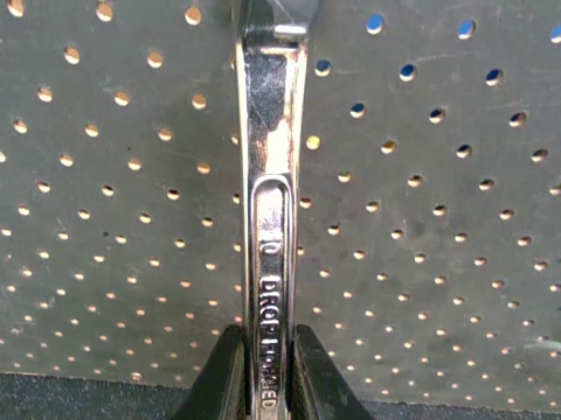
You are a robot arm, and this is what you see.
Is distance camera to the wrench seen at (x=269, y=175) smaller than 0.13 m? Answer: yes
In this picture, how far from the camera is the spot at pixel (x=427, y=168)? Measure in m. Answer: The camera sees the spot at pixel (x=427, y=168) at a depth of 0.138 m.
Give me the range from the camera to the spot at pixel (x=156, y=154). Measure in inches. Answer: The spot at pixel (x=156, y=154) lies at roughly 5.3 in from the camera.
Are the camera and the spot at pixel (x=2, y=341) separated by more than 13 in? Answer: no
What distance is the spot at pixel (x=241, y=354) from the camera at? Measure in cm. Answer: From the viewpoint of this photo, the spot at pixel (x=241, y=354) is 8.5 cm away.
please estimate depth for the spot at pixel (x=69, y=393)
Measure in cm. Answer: Looking through the camera, the spot at pixel (x=69, y=393) is about 23.5 cm away.
